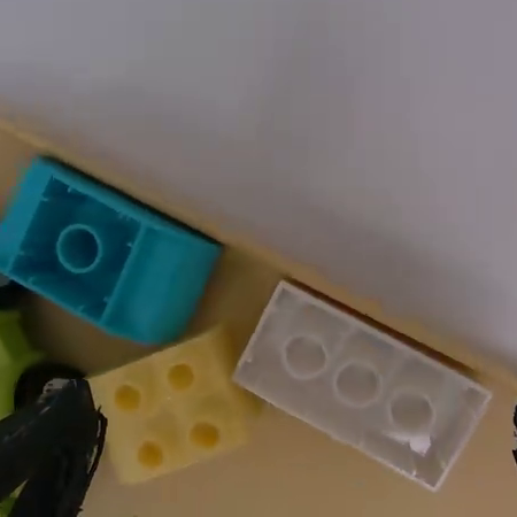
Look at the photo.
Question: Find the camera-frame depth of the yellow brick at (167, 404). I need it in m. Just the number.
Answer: 0.120

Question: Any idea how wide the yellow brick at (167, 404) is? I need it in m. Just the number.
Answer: 0.039

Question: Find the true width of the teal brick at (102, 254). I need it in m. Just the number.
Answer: 0.034

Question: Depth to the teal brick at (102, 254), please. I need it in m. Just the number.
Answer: 0.119

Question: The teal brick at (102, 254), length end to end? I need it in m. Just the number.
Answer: 0.059

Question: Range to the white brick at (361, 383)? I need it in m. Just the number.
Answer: 0.123

